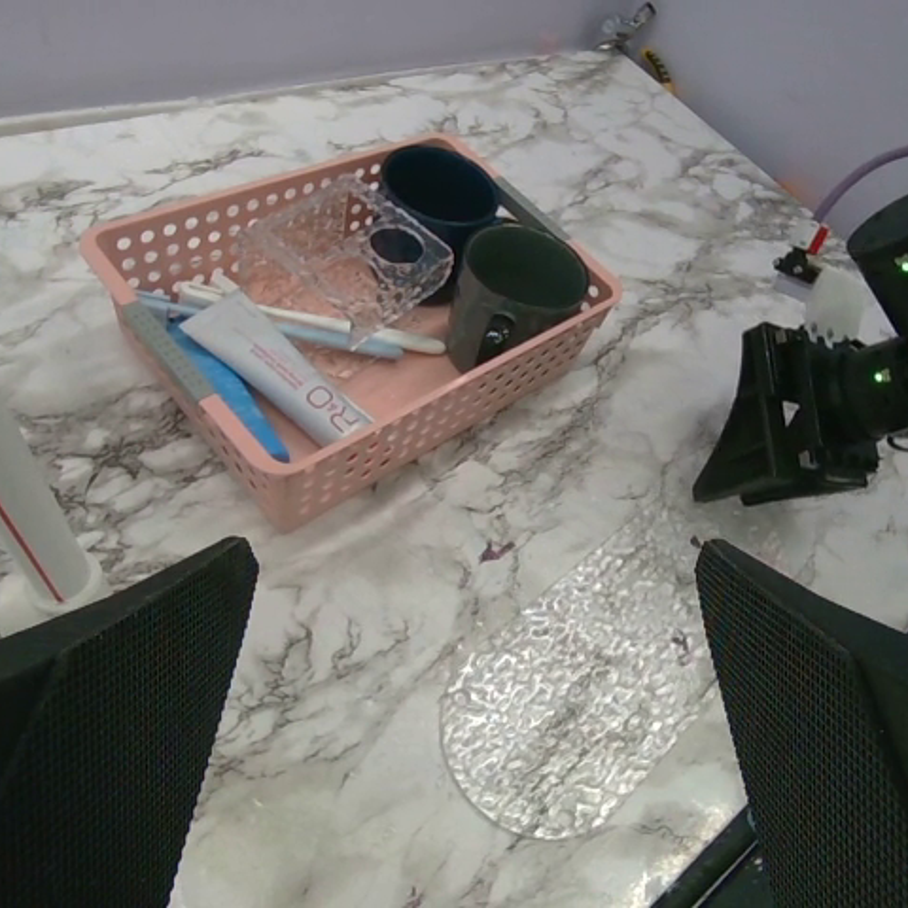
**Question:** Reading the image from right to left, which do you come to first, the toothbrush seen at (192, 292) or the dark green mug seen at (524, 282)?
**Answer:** The dark green mug

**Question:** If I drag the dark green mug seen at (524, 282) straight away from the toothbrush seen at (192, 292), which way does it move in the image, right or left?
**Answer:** Right

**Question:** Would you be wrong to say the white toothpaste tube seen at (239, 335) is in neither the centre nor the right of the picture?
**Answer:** No

